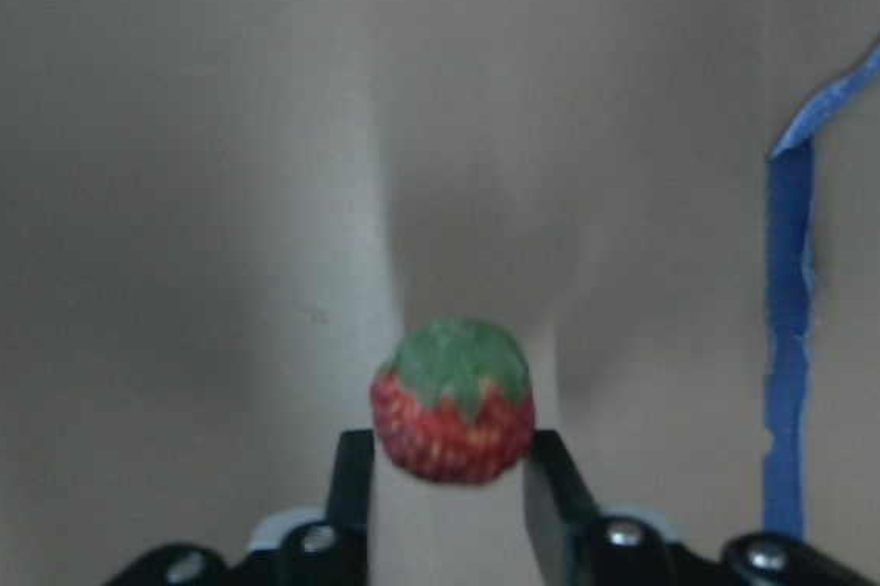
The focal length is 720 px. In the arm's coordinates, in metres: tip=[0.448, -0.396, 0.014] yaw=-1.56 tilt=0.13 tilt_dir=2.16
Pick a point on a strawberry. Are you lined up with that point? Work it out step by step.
Strawberry: at (451, 401)
Spot straight below the gripper: (452, 435)
Error right in the image ≈ 0.001 m
Error up in the image ≈ 0.023 m
Image right, in the arm's axes = (cos(yaw), sin(yaw)) = (cos(-1.56), sin(-1.56)) = (0.011, -1.000)
Image up, in the arm's axes = (-sin(yaw), cos(yaw)) = (1.000, 0.011)
Move = error right × image right + error up × image up = 0.001 × (0.011, -1.000) + 0.023 × (1.000, 0.011) = (0.023, -0.001) m
Target = tip + move = (0.448, -0.396) + (0.023, -0.001) = (0.471, -0.397) m
Distance to move = √(0.023² + (-0.001)²) = 0.023 m
Lined up (within 0.02 m)? 0.023 ≥ 0.02, so no
